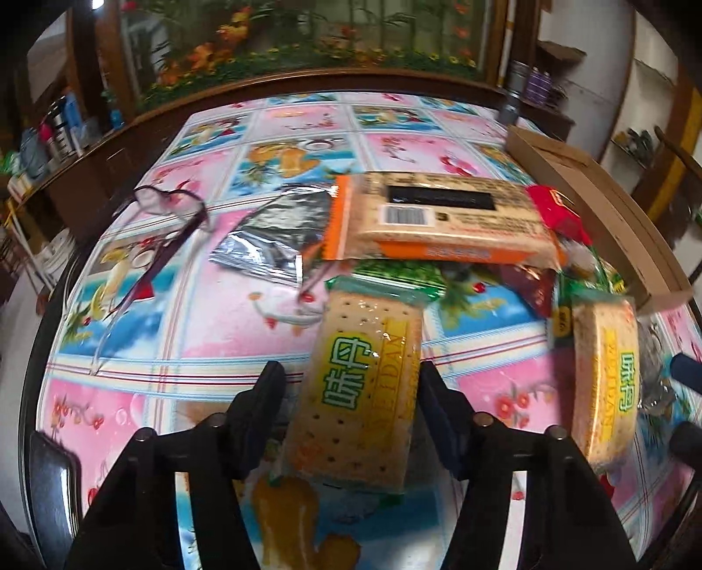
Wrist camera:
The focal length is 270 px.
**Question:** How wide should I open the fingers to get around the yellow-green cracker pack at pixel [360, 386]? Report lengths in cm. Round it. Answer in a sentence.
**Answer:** A grasp on the yellow-green cracker pack at pixel [360, 386] requires a jaw opening of about 5 centimeters.

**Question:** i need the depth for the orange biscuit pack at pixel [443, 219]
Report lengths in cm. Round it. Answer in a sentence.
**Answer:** The z-distance from the camera to the orange biscuit pack at pixel [443, 219] is 12 centimeters.

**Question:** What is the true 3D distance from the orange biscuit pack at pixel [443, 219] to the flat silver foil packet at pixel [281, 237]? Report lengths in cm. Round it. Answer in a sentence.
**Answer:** A string stretched from the orange biscuit pack at pixel [443, 219] to the flat silver foil packet at pixel [281, 237] would measure 9 centimeters.

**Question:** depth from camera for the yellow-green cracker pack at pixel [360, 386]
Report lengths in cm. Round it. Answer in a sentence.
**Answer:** The yellow-green cracker pack at pixel [360, 386] is at a depth of 10 centimeters.

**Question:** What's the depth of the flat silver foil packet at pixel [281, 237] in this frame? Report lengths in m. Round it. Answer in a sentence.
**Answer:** The z-distance from the camera to the flat silver foil packet at pixel [281, 237] is 0.15 meters.

